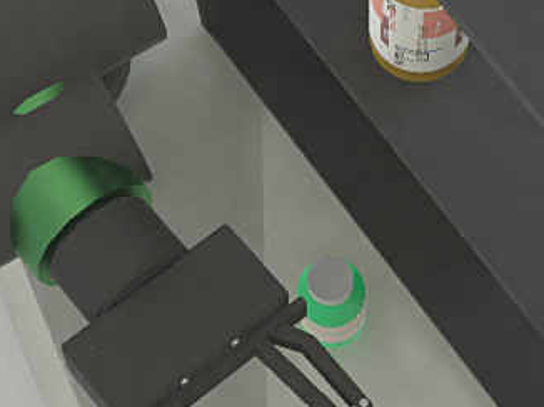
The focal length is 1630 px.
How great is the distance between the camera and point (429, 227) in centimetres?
116.6

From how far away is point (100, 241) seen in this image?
0.88 m

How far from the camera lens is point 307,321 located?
43.53 inches

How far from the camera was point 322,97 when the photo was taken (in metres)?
1.20

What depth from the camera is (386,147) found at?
1.19 m

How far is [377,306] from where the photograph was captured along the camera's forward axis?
1.16 meters
